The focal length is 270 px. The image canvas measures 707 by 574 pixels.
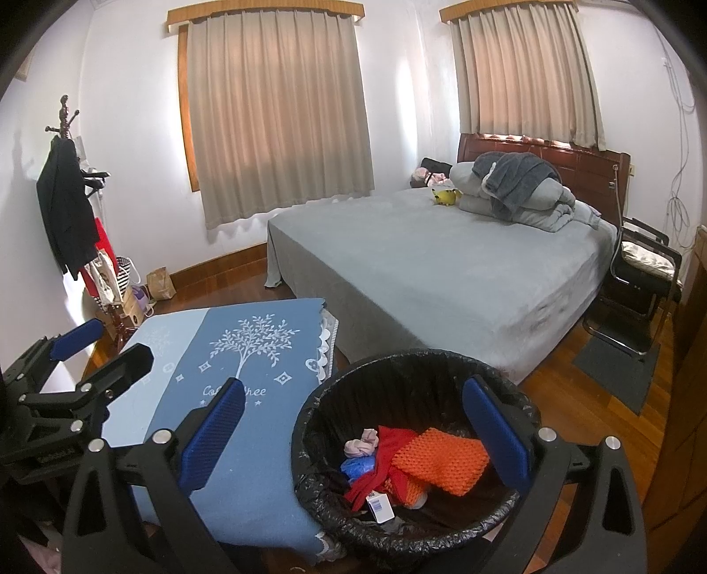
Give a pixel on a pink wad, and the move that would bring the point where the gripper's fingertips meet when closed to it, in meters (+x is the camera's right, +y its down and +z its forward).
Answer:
(365, 444), offset (0.017, 0.210, 0.292)

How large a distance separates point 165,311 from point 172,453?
89.95 inches

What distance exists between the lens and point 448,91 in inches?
88.16

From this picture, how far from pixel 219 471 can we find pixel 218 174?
219.8cm

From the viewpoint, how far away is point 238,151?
1843 millimetres

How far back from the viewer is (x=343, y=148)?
227.2cm

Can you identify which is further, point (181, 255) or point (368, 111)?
point (368, 111)

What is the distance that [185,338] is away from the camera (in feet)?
1.901

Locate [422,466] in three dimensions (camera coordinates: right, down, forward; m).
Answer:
(0.103, 0.253, 0.351)

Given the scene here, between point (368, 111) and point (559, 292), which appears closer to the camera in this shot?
point (559, 292)

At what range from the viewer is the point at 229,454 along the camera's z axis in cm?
32.1

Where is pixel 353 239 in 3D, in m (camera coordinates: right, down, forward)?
(-0.006, -0.277, 1.200)

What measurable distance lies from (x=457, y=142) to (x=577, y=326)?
2.339 m

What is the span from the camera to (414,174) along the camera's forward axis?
281.5cm

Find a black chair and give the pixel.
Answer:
(641, 283)

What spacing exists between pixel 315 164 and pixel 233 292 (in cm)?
133.5

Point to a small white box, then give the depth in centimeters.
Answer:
[380,506], 32.5 centimeters

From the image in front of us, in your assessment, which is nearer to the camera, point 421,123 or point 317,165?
point 317,165

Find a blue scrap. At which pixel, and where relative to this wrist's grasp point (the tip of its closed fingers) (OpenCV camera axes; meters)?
(358,468), offset (0.005, 0.243, 0.261)

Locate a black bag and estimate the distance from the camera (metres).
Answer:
(336, 389), 0.411 metres

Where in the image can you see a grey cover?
(442, 265)

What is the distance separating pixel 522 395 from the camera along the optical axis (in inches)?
13.08

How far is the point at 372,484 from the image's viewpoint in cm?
34.9
